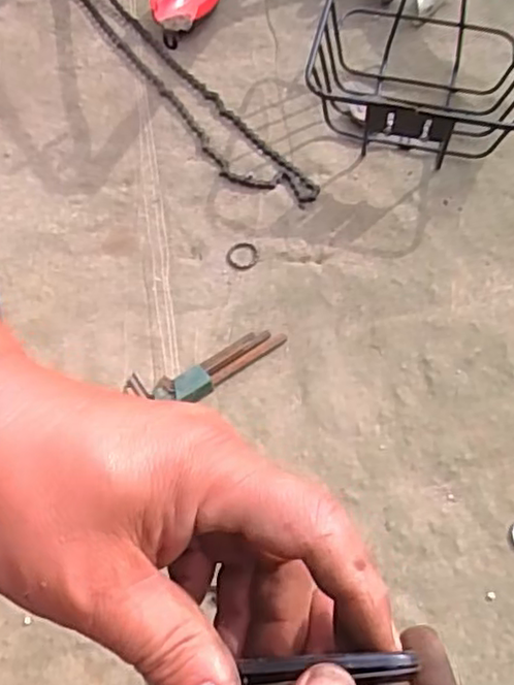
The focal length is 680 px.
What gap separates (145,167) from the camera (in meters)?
0.86

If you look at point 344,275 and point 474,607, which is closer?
point 474,607

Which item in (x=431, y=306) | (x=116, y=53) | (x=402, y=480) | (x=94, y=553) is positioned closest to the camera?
(x=94, y=553)

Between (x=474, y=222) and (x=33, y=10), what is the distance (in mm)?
704

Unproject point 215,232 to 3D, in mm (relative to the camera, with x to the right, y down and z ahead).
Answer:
(-50, -133, 822)

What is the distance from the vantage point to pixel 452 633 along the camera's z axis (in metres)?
0.63

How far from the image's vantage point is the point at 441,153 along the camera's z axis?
82.6 centimetres

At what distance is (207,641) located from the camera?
20.4cm

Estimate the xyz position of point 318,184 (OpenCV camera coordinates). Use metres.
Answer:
(0.075, -0.194, 0.830)

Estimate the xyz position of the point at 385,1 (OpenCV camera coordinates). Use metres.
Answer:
(0.173, -0.458, 0.908)

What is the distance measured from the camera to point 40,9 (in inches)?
39.32

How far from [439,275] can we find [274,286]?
191 mm

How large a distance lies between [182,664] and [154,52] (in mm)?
893

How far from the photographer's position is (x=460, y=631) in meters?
0.63

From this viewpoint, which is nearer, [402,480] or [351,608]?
[351,608]

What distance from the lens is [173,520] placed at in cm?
19.9

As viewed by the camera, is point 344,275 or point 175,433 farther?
point 344,275

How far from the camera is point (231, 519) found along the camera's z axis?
7.83 inches

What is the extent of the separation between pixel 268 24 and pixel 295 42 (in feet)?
0.17

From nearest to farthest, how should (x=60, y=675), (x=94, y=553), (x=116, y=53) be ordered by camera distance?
(x=94, y=553), (x=60, y=675), (x=116, y=53)

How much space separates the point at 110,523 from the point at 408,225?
678mm

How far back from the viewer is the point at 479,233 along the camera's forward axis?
2.623 ft

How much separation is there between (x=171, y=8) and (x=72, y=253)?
385mm
